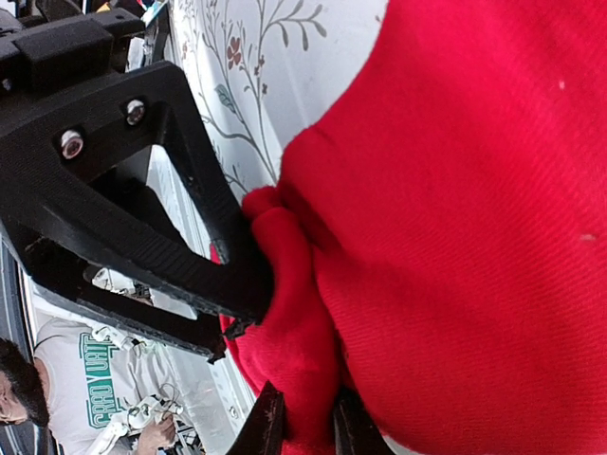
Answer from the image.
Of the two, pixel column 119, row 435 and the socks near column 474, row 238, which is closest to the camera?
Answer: the socks near column 474, row 238
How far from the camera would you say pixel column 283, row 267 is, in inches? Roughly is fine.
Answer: about 3in
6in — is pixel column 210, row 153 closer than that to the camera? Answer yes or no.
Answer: yes
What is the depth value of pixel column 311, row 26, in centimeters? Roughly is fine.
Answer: about 8cm
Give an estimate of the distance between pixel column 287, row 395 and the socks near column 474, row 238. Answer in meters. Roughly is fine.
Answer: about 0.06m
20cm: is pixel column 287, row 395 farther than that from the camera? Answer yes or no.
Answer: no
